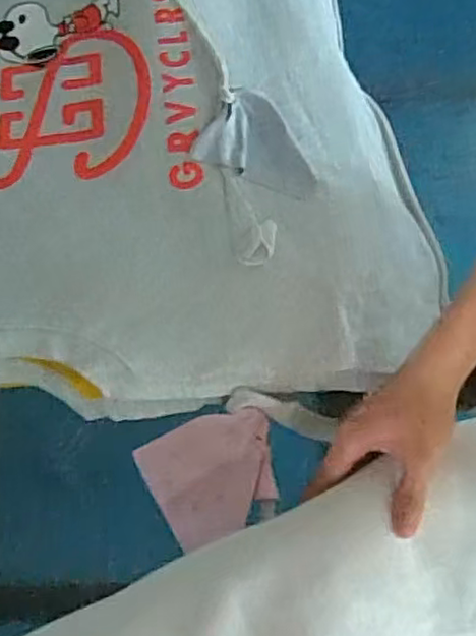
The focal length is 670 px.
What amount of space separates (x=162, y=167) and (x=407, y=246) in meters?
0.259

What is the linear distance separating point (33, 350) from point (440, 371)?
34.3cm

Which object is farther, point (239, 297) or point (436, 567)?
point (239, 297)

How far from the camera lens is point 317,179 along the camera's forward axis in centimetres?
67.1

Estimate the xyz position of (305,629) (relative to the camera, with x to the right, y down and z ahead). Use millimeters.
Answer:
(45, 222, 504)

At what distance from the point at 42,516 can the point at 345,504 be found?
10.76 inches

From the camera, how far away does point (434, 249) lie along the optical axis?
71.4cm

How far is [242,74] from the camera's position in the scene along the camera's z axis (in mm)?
706

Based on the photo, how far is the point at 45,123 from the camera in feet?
2.214

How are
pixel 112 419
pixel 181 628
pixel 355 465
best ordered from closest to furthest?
pixel 181 628, pixel 355 465, pixel 112 419

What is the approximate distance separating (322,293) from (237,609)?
0.279 metres

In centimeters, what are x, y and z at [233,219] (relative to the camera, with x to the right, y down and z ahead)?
(-0.7, -9.6, 64.0)

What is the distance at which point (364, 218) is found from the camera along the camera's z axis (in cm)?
68.1

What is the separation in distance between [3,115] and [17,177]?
0.270ft

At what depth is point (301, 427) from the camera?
63.1cm

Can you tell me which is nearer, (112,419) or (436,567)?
(436,567)

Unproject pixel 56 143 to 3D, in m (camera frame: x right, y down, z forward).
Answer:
(-0.190, -0.182, 0.666)

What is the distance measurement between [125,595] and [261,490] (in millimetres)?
148

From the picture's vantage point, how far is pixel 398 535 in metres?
0.536

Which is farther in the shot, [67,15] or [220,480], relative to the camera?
[67,15]

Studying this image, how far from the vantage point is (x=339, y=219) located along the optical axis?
66.6cm

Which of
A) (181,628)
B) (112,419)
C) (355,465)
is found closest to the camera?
(181,628)

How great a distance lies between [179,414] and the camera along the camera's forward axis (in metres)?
0.639
